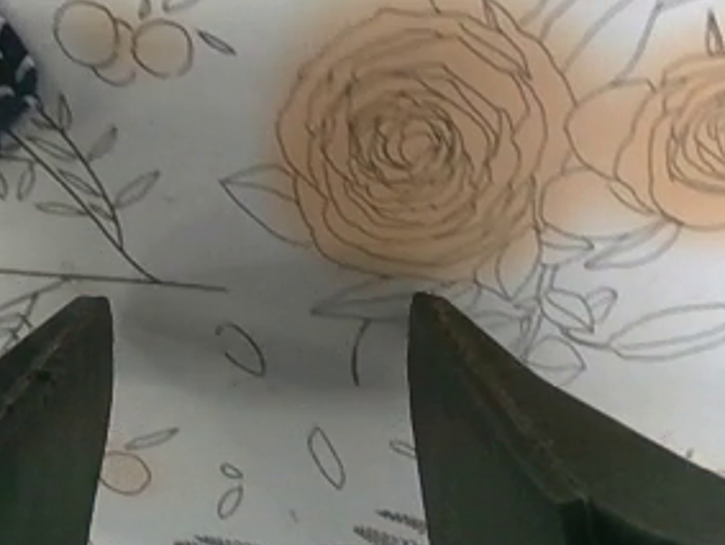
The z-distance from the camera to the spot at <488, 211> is 15 cm.
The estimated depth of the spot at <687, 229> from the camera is 15 cm.
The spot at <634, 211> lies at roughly 15 cm from the camera.
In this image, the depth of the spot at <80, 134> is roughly 14 cm.
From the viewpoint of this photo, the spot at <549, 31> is 13 cm away.
